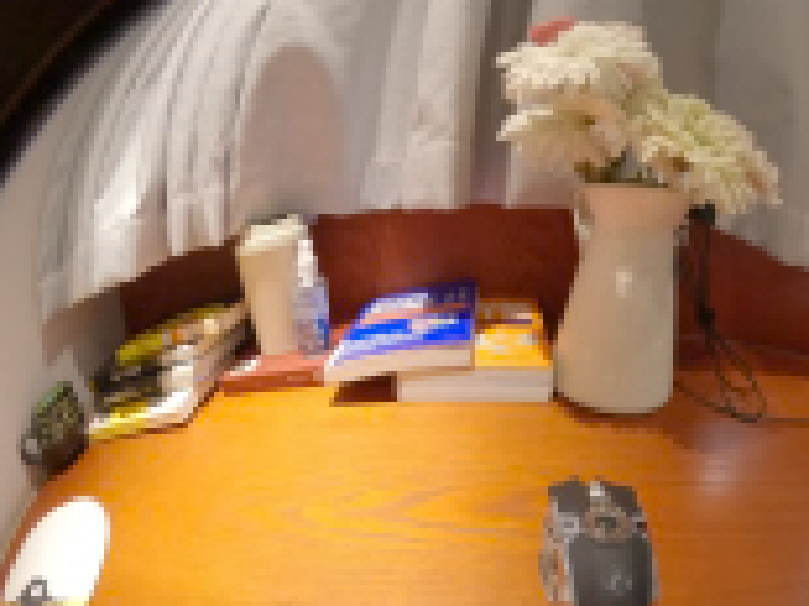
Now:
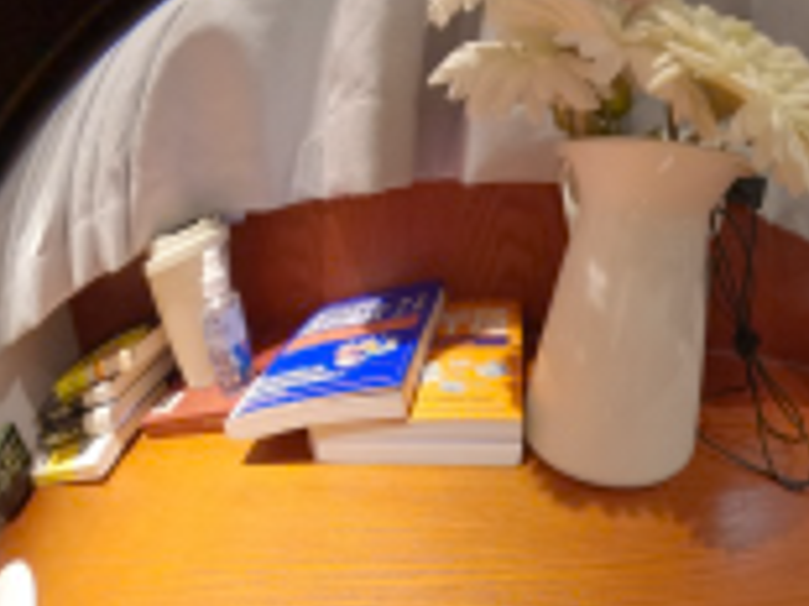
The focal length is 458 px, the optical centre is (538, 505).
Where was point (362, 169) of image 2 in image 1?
[445, 192]
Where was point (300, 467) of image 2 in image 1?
[382, 405]
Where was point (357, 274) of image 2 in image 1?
[407, 273]
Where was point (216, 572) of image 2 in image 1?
[325, 471]
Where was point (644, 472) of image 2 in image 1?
[639, 404]
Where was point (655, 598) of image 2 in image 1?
[651, 475]
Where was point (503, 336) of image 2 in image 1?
[528, 319]
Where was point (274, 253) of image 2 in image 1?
[336, 252]
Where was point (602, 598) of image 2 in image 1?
[617, 474]
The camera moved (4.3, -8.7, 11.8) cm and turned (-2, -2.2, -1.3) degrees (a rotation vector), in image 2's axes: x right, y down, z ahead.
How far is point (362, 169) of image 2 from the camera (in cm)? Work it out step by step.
Match in image 1: (445, 192)
Lens distortion: too large to triangulate
Depth ~ 20.7 cm
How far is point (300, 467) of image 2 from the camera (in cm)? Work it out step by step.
Match in image 1: (382, 405)
Lens distortion: too large to triangulate
Depth ~ 30.7 cm
